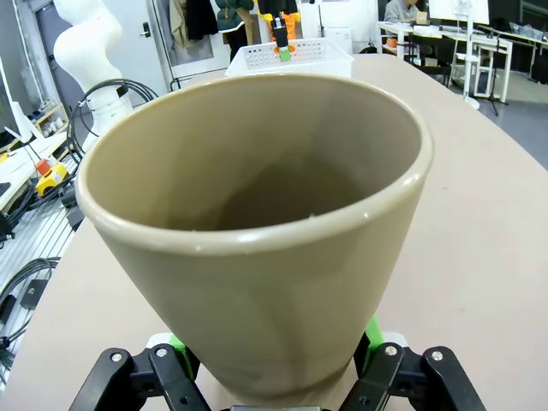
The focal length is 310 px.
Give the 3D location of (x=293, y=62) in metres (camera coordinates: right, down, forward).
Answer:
(0.043, -0.360, 0.674)

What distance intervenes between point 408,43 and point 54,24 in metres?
4.655

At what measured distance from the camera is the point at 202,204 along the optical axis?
11.7 centimetres

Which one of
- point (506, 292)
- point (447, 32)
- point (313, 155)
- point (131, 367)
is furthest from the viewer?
point (447, 32)

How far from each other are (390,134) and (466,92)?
314.5 centimetres

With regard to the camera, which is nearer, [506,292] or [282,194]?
[282,194]

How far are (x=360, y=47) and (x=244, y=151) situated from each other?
4252mm

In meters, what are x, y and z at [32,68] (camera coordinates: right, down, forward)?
(-3.029, -1.830, 2.699)

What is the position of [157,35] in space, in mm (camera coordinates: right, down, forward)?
(-1458, -2227, 3207)

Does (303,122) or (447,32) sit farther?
(447,32)

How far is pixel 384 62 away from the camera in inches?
27.64

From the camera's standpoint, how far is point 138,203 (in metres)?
0.090

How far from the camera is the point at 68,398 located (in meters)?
0.165

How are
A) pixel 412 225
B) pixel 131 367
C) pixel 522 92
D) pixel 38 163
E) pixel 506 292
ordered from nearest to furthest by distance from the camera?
pixel 131 367
pixel 506 292
pixel 412 225
pixel 38 163
pixel 522 92

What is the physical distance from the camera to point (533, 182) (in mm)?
275

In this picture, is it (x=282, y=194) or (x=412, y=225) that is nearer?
(x=282, y=194)

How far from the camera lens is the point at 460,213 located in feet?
0.849

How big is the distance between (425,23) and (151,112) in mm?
3229

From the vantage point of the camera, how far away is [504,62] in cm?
258.8

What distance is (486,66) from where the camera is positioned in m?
2.416

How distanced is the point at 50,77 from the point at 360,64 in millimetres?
4852

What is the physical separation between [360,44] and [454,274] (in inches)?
164.69

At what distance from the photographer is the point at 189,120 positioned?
101 millimetres
